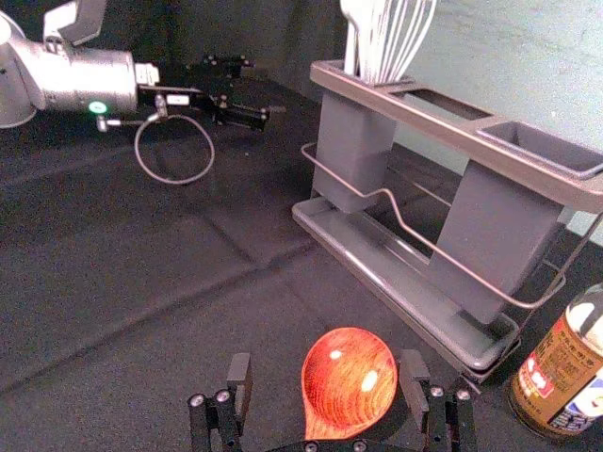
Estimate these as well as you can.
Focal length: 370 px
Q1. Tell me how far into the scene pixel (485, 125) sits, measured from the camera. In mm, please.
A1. 233 millimeters.

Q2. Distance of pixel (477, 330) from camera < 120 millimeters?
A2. No.

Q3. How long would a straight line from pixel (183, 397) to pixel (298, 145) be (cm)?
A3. 38.2 centimeters.

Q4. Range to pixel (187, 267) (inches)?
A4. 13.4 inches.

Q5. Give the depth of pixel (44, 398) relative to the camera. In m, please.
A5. 0.243 meters.

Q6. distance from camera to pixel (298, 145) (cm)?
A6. 54.2 centimeters.

